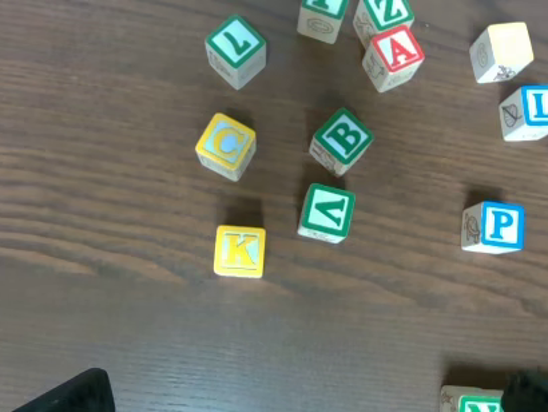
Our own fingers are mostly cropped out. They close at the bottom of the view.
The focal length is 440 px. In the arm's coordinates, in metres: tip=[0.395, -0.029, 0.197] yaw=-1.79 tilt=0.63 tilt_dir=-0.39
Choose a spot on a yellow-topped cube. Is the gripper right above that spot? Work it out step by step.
Yellow-topped cube: at (241, 241)
Spot straight below the gripper: (266, 338)
Gap right in the picture ≈ -0.019 m
Gap up in the picture ≈ 0.060 m
Picture right, in the arm's axes = (cos(yaw), sin(yaw)) = (cos(-1.79), sin(-1.79)) = (-0.217, -0.976)
Picture up, in the arm's axes = (-sin(yaw), cos(yaw)) = (0.976, -0.217)
Move = gap right * picture right + gap up * picture up = -0.019 * (-0.217, -0.976) + 0.060 * (0.976, -0.217) = (0.063, 0.006) m
Target = tip + move = (0.395, -0.029) + (0.063, 0.006) = (0.458, -0.023) m
Distance to move = sqrt(0.063^2 + 0.006^2) = 0.063 m
Lined up (within 0.02 m)? 0.063 >= 0.02, so no
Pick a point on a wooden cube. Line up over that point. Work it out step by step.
Wooden cube: at (503, 51)
Spot straight below the gripper: (266, 338)
Gap right in the picture ≈ 0.161 m
Gap up in the picture ≈ 0.202 m
Picture right, in the arm's axes = (cos(yaw), sin(yaw)) = (cos(-1.79), sin(-1.79)) = (-0.217, -0.976)
Picture up, in the arm's axes = (-sin(yaw), cos(yaw)) = (0.976, -0.217)
Move = gap right * picture right + gap up * picture up = 0.161 * (-0.217, -0.976) + 0.202 * (0.976, -0.217) = (0.162, -0.201) m
Target = tip + move = (0.395, -0.029) + (0.162, -0.201) = (0.557, -0.230) m
Distance to move = sqrt(0.162^2 + (-0.201)^2) = 0.258 m
Lined up before the move (within 0.02 m)? 0.258 >= 0.02, so no
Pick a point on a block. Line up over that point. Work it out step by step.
Block: at (235, 42)
Spot straight below the gripper: (266, 338)
Gap right in the picture ≈ -0.027 m
Gap up in the picture ≈ 0.194 m
Picture right, in the arm's axes = (cos(yaw), sin(yaw)) = (cos(-1.79), sin(-1.79)) = (-0.217, -0.976)
Picture up, in the arm's axes = (-sin(yaw), cos(yaw)) = (0.976, -0.217)
Move = gap right * picture right + gap up * picture up = -0.027 * (-0.217, -0.976) + 0.194 * (0.976, -0.217) = (0.195, -0.016) m
Target = tip + move = (0.395, -0.029) + (0.195, -0.016) = (0.590, -0.045) m
Distance to move = sqrt(0.195^2 + (-0.016)^2) = 0.196 m
Lined up before the move (within 0.02 m)? 0.196 >= 0.02, so no
